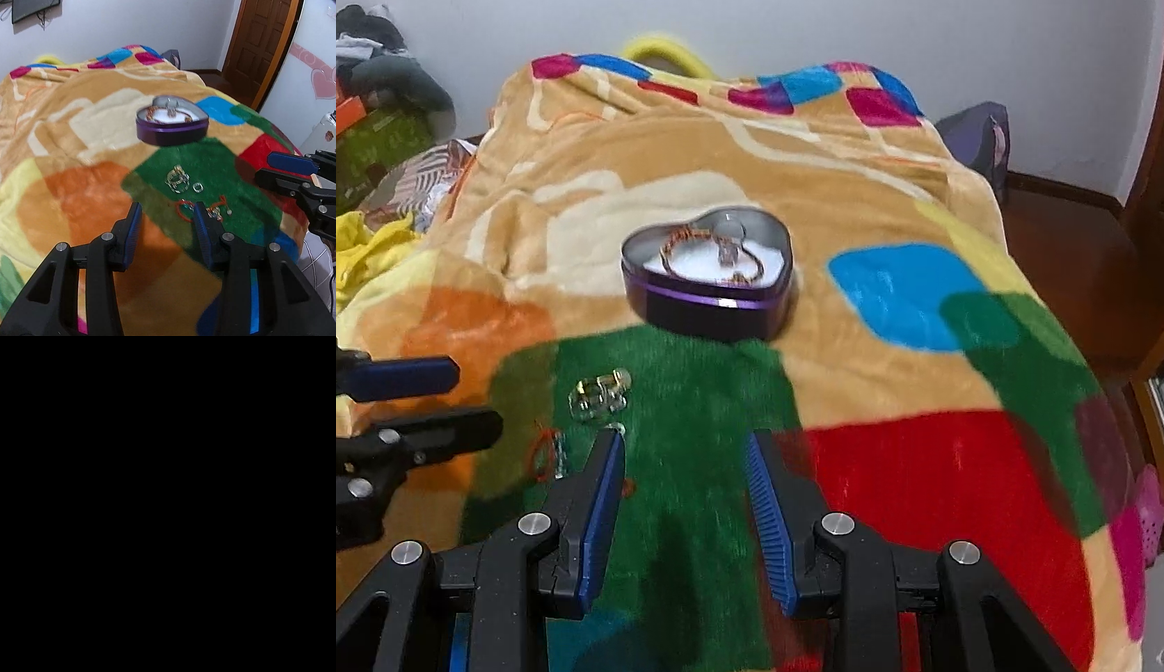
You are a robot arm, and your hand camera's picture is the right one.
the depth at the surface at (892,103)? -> Seen from the camera, the surface at (892,103) lies at a depth of 62.5 cm.
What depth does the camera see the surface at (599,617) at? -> The distance between the lens and the surface at (599,617) is 12.3 cm.
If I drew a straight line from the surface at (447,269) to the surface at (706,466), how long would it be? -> The estimated distance from the surface at (706,466) to the surface at (447,269) is 22.1 cm.
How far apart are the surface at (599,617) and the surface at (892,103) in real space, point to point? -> The distance of the surface at (599,617) from the surface at (892,103) is about 76.3 cm.
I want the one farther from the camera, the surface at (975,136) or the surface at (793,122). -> Of the surface at (975,136) and the surface at (793,122), the one sitting further away is the surface at (975,136).
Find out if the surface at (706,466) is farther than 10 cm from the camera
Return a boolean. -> True
